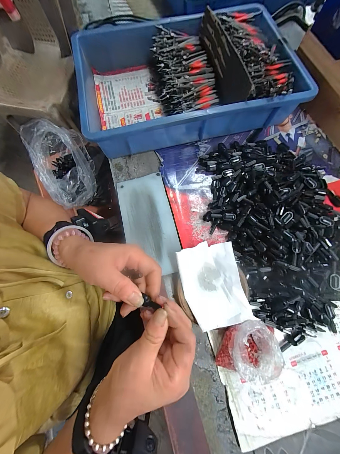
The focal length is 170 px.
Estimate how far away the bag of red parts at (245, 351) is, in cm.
24.8
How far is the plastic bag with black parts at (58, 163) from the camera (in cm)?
46.3
